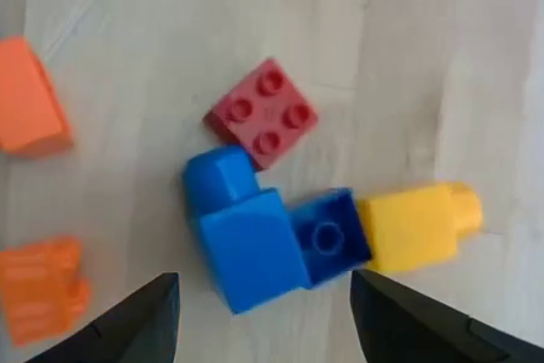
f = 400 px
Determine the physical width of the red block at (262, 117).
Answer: Approximately 1.3 inches
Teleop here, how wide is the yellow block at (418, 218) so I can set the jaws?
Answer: Approximately 1.2 inches
